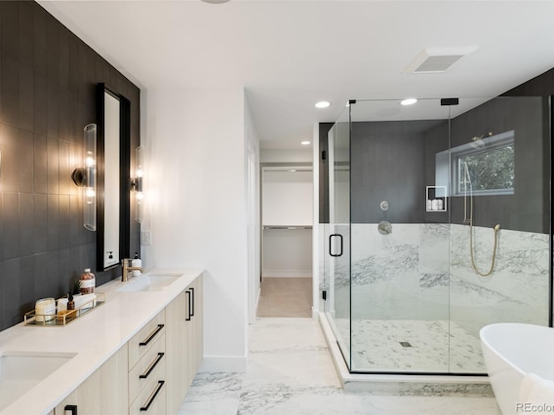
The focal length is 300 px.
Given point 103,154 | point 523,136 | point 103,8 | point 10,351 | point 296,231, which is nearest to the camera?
point 10,351

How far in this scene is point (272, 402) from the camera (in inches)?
87.3

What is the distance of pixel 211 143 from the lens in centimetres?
263

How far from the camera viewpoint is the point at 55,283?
5.31ft

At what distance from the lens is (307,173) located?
5874mm

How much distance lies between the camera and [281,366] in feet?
8.87

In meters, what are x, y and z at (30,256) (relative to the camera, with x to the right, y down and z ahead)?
(-1.24, 0.25, 1.45)

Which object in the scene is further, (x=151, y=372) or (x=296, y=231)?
(x=296, y=231)

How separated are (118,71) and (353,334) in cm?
298

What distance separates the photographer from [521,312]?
2695mm

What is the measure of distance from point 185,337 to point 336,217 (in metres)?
2.01

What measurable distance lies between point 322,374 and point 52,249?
89.0 inches

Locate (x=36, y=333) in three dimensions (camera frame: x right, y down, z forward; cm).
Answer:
(-104, 55, 125)

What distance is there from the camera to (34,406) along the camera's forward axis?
782 millimetres

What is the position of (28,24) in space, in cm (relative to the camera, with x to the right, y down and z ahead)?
(-125, -92, 145)

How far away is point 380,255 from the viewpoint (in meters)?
3.10

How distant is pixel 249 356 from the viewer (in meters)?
2.89

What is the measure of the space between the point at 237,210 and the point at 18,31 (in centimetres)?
176

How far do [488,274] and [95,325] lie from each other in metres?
3.21

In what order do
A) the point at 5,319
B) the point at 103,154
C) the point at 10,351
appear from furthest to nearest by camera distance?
the point at 103,154 > the point at 5,319 > the point at 10,351

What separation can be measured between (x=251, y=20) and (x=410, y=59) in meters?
1.23

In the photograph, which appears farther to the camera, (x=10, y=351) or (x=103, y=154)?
(x=103, y=154)
